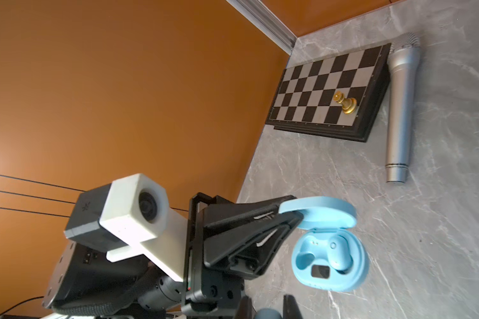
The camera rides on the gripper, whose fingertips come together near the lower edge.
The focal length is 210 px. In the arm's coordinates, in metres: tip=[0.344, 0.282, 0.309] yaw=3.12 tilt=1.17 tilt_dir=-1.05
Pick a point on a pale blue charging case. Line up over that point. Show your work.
Pale blue charging case: pixel (329, 253)
Where the gripper would land: (447, 295)
Gap right in the image ≈ -0.006 m
Gap up in the image ≈ 0.027 m
Image right, in the arm's axes = (cos(yaw), sin(yaw)) = (cos(3.12), sin(3.12)) = (-1.000, 0.022)
Image up, in the arm's axes = (-sin(yaw), cos(yaw)) = (-0.022, -1.000)
Move = gap right * image right + gap up * image up = -0.006 * (-1.000, 0.022) + 0.027 * (-0.022, -1.000) = (0.005, -0.027) m
Goal = tip + move = (0.344, 0.282) + (0.005, -0.027) = (0.349, 0.255) m
Length of the move = sqrt(0.005^2 + (-0.027)^2) = 0.027 m
Already lined up (within 0.02 m)? 0.027 >= 0.02, so no
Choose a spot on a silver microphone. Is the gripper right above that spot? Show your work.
Silver microphone: pixel (403, 58)
Where the gripper would land: (447, 295)
Gap right in the image ≈ 0.050 m (measured parallel to the ground, though from here the point appears left of the landing spot)
Gap up in the image ≈ 0.320 m
Image right, in the arm's axes = (cos(yaw), sin(yaw)) = (cos(3.12), sin(3.12)) = (-1.000, 0.022)
Image up, in the arm's axes = (-sin(yaw), cos(yaw)) = (-0.022, -1.000)
Move = gap right * image right + gap up * image up = 0.050 * (-1.000, 0.022) + 0.320 * (-0.022, -1.000) = (-0.057, -0.319) m
Goal = tip + move = (0.344, 0.282) + (-0.057, -0.319) = (0.287, -0.037) m
Length of the move = sqrt((-0.057)^2 + (-0.319)^2) = 0.324 m
Lined up (within 0.02 m)? 0.324 >= 0.02, so no
